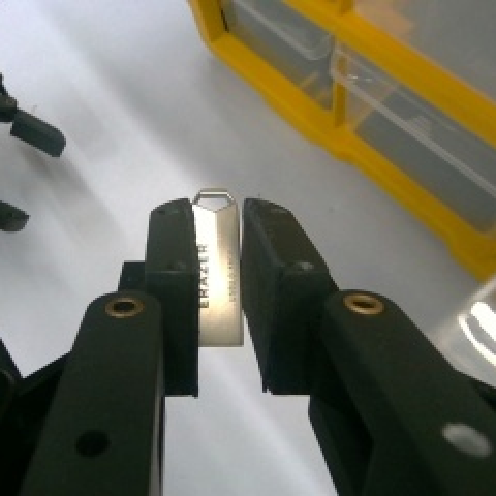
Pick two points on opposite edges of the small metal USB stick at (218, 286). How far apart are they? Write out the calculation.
Actual size ≈ 3.5 cm
Endpoints: (215, 190), (221, 345)
Apparent size = √((221 - 215)² + (345 - 190)²) = 155 px
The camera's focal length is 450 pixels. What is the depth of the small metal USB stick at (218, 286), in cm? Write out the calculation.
Depth = focal length · actual size / apparent size = 450 · 3.5 / 155 = 10.2 cm
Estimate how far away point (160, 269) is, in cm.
8.0
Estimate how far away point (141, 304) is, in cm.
7.5
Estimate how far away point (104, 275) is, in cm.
33.9
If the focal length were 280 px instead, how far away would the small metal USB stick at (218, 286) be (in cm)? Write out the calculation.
Depth = focal length · actual size / apparent size = 280 · 3.5 / 155 = 6.3 cm
